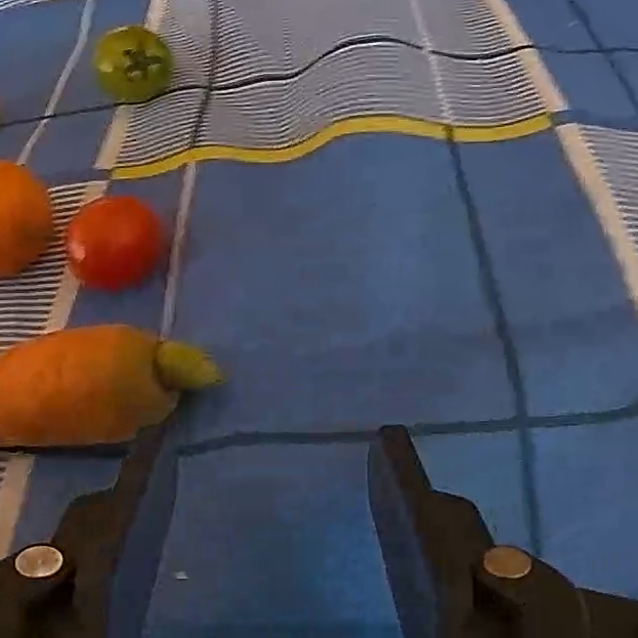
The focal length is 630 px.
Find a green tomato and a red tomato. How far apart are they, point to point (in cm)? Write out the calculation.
Green tomato: at (132, 59), depth ≈ 23.6 cm
Red tomato: at (116, 240), depth ≈ 17.9 cm
Offset in the image plane ≈ 7.6 cm
Depth offset = 23.6 - 17.9 = 5.7 cm
Distance = sqrt(offset in the image plane^2 + depth offset^2) = sqrt(7.6^2 + 5.7^2) = 9.5 cm
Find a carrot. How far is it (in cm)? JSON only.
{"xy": [87, 383], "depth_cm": 14.2}
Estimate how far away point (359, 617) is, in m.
0.117
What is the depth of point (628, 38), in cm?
22.4
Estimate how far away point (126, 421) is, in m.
0.144
